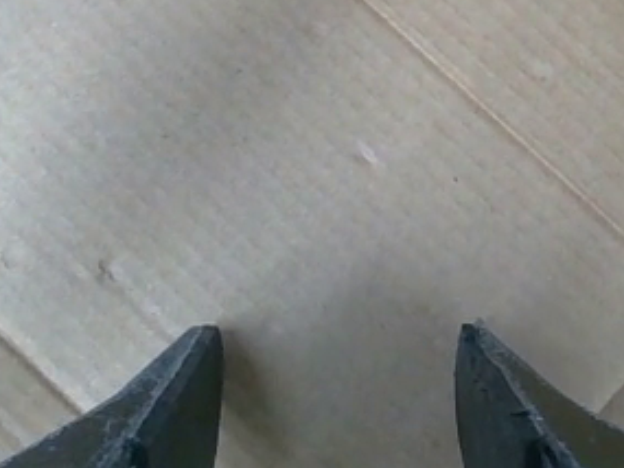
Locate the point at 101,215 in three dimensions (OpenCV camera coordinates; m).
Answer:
(-0.038, -0.003, 0.157)

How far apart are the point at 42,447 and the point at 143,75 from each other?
0.271 feet

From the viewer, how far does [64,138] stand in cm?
15.8

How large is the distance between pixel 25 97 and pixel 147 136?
0.93 inches

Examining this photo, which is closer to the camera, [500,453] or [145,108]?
[500,453]

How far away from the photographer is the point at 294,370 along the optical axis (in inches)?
6.02

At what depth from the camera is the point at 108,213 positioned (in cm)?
15.7

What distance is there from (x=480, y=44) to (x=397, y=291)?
0.161ft

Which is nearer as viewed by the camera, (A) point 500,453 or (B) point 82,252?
(A) point 500,453

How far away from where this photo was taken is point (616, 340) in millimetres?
153

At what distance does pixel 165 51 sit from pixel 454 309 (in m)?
0.071

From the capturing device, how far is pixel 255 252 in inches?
6.12

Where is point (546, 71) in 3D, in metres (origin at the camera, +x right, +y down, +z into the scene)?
(0.044, -0.031, 0.159)

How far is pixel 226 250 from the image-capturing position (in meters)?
0.156

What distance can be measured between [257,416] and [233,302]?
2.1cm

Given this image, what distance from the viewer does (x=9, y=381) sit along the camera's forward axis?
15.3 cm

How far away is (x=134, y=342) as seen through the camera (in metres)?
0.154

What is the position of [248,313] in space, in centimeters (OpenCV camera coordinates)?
(-1.1, 1.4, 15.4)

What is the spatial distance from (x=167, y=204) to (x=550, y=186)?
70 millimetres

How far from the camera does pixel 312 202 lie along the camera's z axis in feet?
0.513
